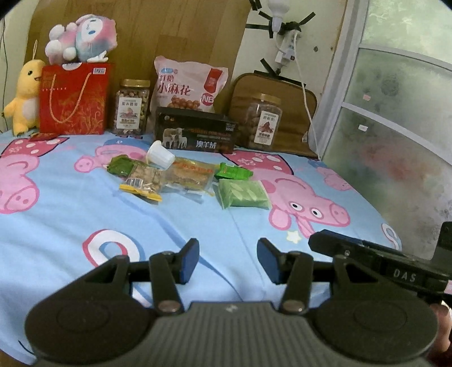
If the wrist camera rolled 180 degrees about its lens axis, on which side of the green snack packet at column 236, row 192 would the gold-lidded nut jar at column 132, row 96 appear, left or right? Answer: right
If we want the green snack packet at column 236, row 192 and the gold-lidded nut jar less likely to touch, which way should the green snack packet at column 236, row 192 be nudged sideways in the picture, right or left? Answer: right
